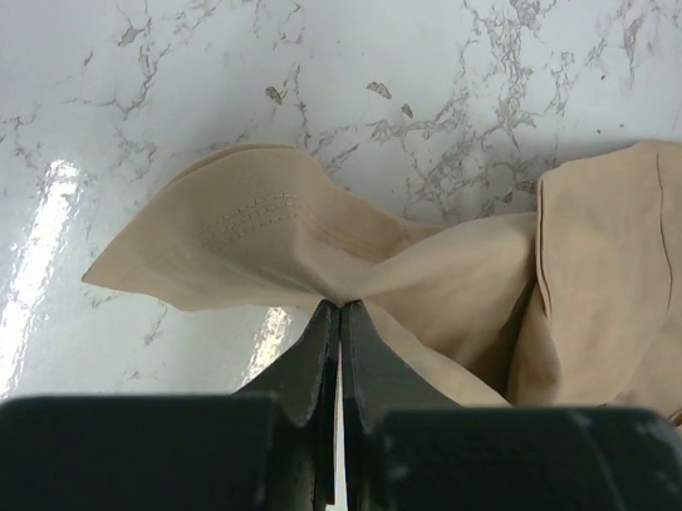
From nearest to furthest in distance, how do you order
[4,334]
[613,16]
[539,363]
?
[4,334] → [539,363] → [613,16]

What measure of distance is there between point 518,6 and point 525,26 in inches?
0.52

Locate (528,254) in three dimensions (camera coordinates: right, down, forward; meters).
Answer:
(0.106, -0.001, 0.276)

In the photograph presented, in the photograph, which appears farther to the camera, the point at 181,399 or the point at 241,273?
the point at 241,273

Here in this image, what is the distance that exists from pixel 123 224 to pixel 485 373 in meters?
0.217

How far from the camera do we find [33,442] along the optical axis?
1.28 inches

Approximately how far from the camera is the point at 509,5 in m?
0.304

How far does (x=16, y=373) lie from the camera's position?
230 millimetres

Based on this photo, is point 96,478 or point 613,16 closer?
point 96,478

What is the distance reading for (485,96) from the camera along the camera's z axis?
0.306 metres

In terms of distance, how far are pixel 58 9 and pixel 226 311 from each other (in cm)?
16.1

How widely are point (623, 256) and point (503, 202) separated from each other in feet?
0.301

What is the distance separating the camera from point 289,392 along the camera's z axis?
8.0 centimetres

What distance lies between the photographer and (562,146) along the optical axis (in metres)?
0.334

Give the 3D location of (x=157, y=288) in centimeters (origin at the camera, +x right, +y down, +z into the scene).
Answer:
(-8.3, 1.5, 22.4)

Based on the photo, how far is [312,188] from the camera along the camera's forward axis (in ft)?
0.744

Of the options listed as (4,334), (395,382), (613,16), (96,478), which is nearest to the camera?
(96,478)

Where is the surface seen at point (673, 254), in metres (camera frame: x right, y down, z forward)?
(0.258, -0.001, 0.374)

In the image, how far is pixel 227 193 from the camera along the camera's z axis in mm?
205

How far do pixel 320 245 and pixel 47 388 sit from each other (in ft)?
0.487

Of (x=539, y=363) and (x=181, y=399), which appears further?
(x=539, y=363)

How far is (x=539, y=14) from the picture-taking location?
313 millimetres

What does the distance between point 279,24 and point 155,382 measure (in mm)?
196
